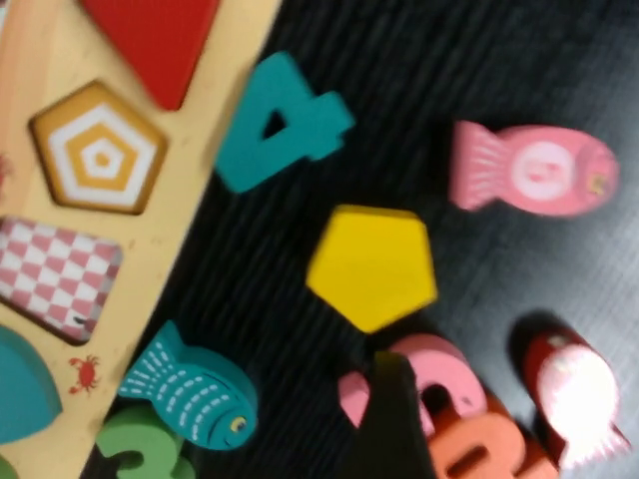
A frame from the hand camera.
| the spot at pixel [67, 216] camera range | 16.4 cm |
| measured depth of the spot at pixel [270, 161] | 15.7 cm |
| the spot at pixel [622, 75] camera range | 16.5 cm |
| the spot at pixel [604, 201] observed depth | 17.2 cm |
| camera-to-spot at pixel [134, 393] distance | 17.3 cm |
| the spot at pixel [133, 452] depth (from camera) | 18.4 cm |
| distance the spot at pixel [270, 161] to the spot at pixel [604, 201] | 9.4 cm |
